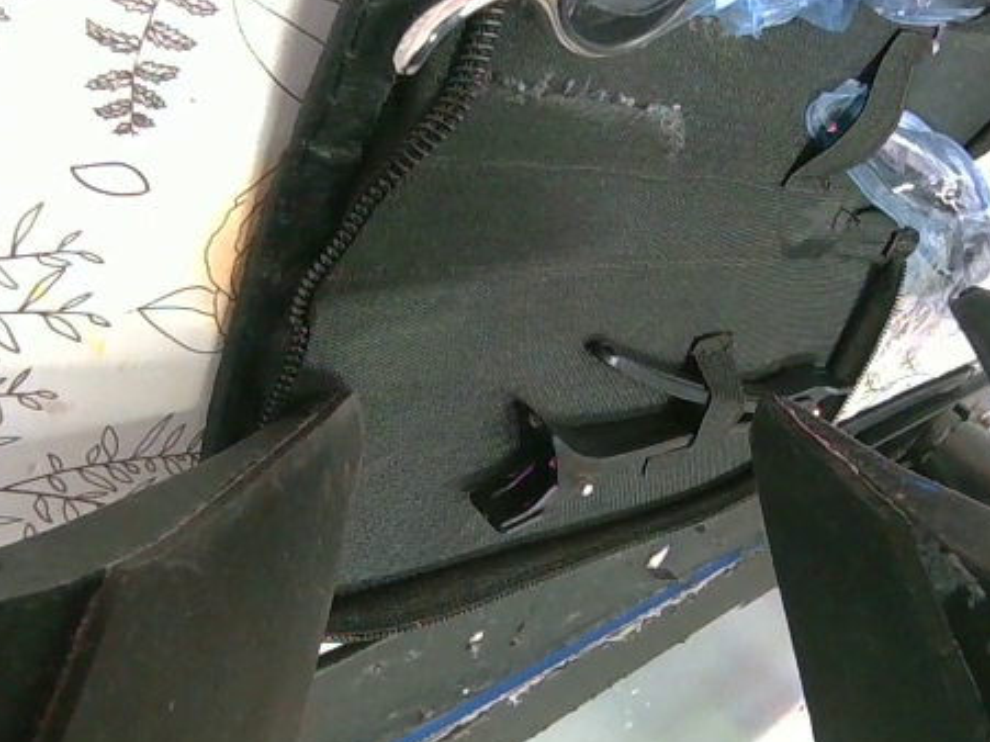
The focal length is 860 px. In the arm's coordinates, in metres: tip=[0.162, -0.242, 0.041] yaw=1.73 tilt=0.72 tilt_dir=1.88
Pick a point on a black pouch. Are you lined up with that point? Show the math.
Black pouch: pixel (479, 216)
Going straight down, the gripper lands at: (469, 331)
Offset right in the image ~ 0.004 m
Offset up in the image ~ 0.026 m
Image right, in the arm's axes = (cos(yaw), sin(yaw)) = (cos(1.73), sin(1.73)) = (-0.159, 0.987)
Image up, in the arm's axes = (-sin(yaw), cos(yaw)) = (-0.987, -0.159)
Move = offset right * image right + offset up * image up = 0.004 * (-0.159, 0.987) + 0.026 * (-0.987, -0.159) = (-0.026, 0.000) m
New position = tip + move = (0.162, -0.242) + (-0.026, 0.000) = (0.136, -0.242) m
Length of the move = sqrt((-0.026)**2 + 0.000**2) = 0.026 m
Lined up (within 0.02 m)? 0.026 >= 0.02, so no
